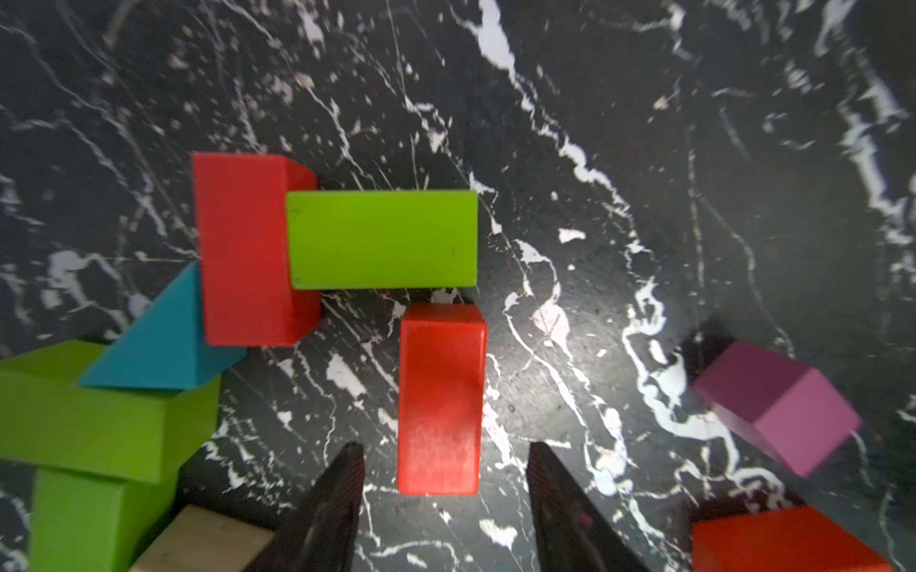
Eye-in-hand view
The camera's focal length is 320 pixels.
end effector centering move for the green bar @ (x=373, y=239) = 2.3 cm left, then 5.3 cm up.
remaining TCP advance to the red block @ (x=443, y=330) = 2.5 cm.
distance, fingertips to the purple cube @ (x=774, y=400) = 12.0 cm.
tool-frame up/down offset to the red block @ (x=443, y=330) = 2.7 cm up.
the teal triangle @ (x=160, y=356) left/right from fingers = 9.2 cm left.
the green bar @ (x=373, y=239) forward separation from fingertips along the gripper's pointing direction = 3.4 cm.
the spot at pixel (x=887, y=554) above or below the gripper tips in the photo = Below.
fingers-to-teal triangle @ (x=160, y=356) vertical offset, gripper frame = 2.1 cm up.
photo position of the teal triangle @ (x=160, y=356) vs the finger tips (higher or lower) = Higher.
